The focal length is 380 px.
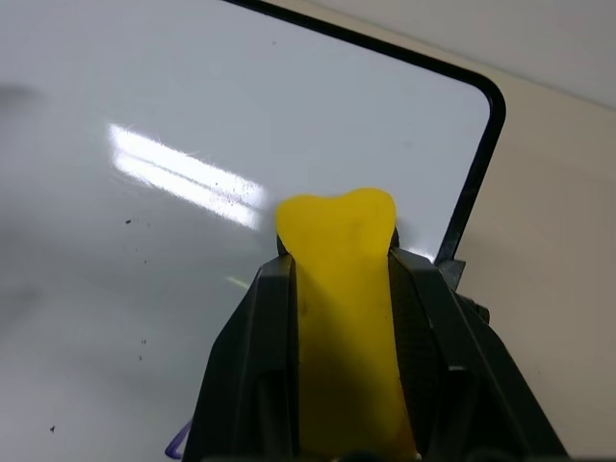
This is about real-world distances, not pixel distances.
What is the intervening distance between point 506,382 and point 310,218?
0.060 metres

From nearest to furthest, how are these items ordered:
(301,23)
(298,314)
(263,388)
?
(263,388) → (298,314) → (301,23)

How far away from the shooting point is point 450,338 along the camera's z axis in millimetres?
66

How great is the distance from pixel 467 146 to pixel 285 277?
7.5 centimetres

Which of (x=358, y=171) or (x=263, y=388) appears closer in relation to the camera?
(x=263, y=388)

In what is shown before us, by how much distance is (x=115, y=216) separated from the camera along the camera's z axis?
11.7cm

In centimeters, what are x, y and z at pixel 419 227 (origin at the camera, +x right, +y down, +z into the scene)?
(3.4, -0.1, 11.1)

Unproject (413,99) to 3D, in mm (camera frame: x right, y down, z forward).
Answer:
(35, -42, 121)

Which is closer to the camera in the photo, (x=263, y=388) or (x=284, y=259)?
(x=263, y=388)

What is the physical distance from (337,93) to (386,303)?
0.227ft

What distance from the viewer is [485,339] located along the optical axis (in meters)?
0.067

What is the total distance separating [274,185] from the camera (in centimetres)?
11.8

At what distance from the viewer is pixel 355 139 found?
0.390 feet

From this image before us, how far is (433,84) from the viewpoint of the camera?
12.4cm

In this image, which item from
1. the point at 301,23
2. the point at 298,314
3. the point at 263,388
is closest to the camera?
the point at 263,388

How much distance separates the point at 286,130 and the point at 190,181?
0.113 ft

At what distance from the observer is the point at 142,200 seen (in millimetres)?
118

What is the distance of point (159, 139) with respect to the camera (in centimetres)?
12.2

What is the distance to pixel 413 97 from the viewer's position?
0.122 m

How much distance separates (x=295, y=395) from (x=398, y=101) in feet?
0.308

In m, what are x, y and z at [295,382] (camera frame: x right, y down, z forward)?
(-0.001, 0.028, 0.070)

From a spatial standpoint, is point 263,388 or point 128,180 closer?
point 263,388

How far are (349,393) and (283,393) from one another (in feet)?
0.097
